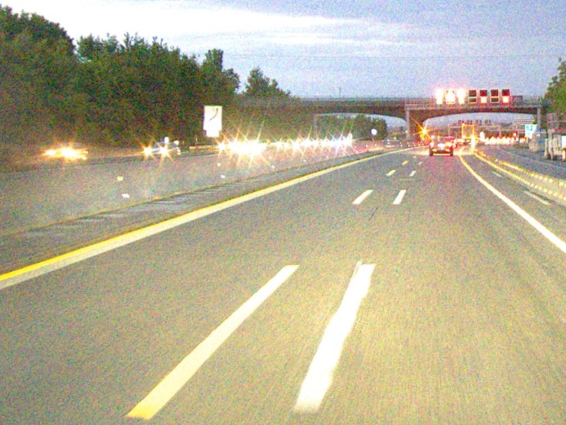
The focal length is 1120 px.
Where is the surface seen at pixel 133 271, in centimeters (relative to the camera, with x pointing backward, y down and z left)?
(-1271, 60, 162)

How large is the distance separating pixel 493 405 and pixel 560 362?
1398mm

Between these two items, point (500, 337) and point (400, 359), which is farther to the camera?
point (500, 337)

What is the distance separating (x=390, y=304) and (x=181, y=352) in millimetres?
2710

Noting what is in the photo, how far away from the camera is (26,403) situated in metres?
6.63

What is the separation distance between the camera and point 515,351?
25.7 ft

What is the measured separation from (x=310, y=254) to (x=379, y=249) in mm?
1080

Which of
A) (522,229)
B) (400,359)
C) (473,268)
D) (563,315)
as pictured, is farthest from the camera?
(522,229)

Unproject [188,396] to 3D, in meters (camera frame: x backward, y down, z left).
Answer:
(-6.72, 1.01, 0.54)

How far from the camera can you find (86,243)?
1569 cm

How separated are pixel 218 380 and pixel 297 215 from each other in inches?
550

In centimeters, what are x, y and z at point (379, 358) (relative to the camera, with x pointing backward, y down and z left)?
(-768, 95, -66)

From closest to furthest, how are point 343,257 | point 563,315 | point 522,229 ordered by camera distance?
1. point 563,315
2. point 343,257
3. point 522,229

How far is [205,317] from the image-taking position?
9.47 m

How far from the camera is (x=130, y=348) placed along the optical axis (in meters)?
8.33

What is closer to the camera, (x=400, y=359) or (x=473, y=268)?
(x=400, y=359)

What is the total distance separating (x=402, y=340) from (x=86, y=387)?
249cm

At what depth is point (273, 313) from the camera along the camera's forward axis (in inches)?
385

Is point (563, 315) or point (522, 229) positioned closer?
point (563, 315)

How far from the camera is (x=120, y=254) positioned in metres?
14.5

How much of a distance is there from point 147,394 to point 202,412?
52 centimetres

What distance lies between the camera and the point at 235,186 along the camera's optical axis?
30990 millimetres

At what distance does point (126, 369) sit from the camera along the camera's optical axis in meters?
7.46
